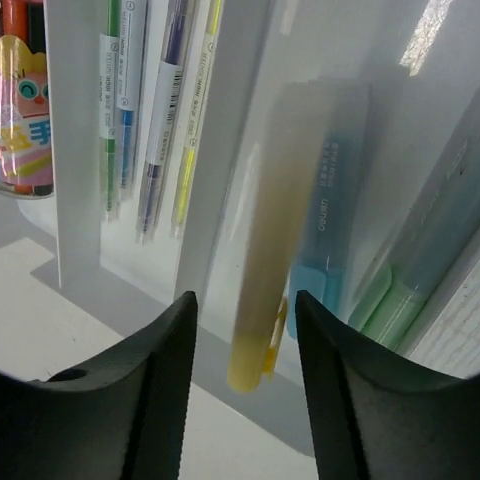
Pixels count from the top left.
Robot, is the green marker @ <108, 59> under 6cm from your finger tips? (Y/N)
N
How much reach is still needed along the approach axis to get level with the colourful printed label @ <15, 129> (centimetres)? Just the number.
7.8
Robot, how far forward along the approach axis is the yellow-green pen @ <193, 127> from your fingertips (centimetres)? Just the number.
7.7
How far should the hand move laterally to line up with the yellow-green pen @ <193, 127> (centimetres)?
2.5 left
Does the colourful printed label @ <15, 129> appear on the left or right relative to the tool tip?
left
